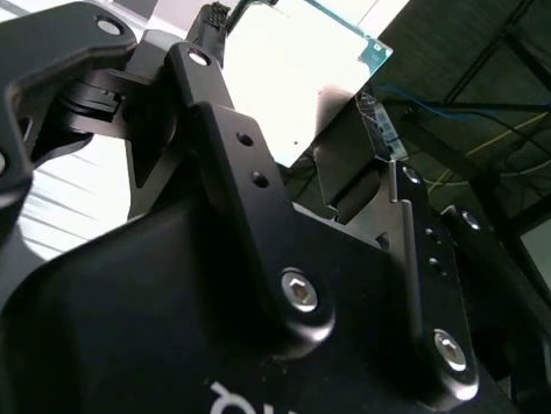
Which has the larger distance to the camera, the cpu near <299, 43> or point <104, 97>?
the cpu near <299, 43>
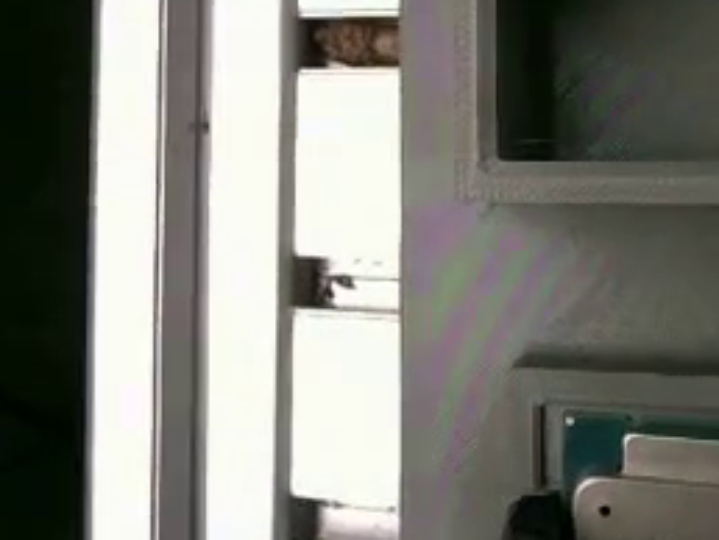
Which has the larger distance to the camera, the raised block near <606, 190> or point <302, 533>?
point <302, 533>
